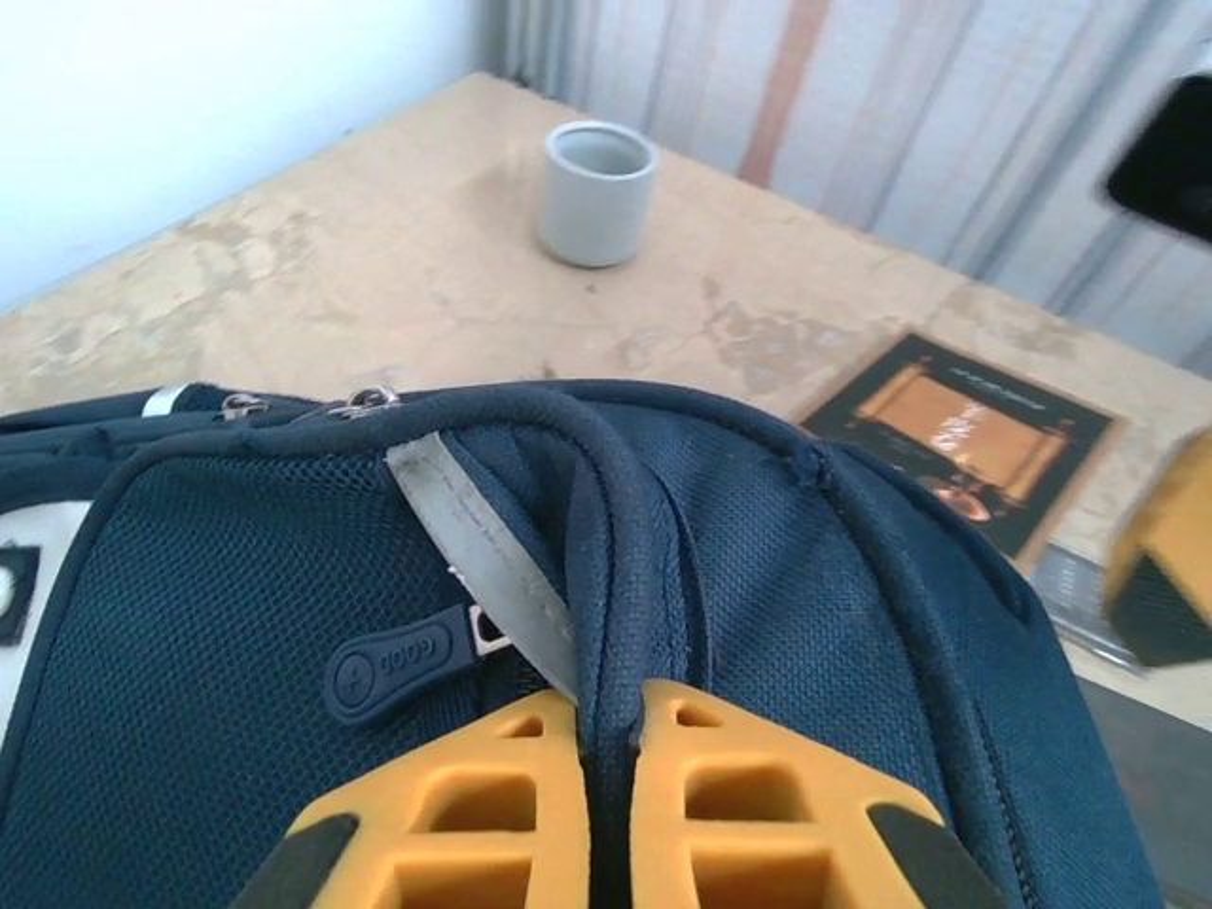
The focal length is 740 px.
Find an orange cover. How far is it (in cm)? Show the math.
Pixel: (966, 442)
Edges: (872, 366), (1062, 490)
Apparent size = sqrt((1062 - 872)^2 + (490 - 366)^2) = 227 px
Actual size ≈ 13.1 cm
Distance from the camera = focal length * actual size / apparent size = 740 * 13.1 / 227 = 42.7 cm
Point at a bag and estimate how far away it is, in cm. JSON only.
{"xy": [851, 625], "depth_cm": 10.2}
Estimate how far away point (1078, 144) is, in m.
0.559
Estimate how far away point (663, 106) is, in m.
0.708
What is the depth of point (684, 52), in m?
0.667
